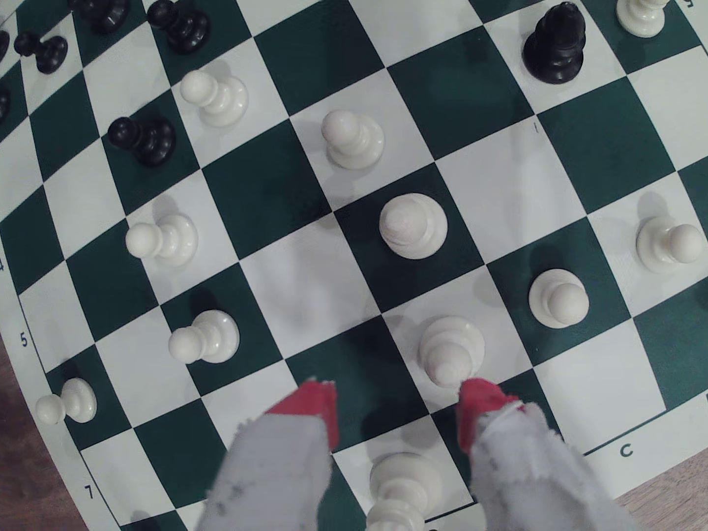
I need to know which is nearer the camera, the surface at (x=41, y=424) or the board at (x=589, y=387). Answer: The board at (x=589, y=387).
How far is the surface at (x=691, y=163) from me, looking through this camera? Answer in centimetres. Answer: 17.4 centimetres.
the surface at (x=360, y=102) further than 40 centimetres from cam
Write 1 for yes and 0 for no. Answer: 0
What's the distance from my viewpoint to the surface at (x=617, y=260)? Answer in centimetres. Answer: 18.0 centimetres.
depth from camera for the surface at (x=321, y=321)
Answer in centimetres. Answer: 19.8 centimetres.
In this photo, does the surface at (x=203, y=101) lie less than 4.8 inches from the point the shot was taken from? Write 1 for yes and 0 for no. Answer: 0
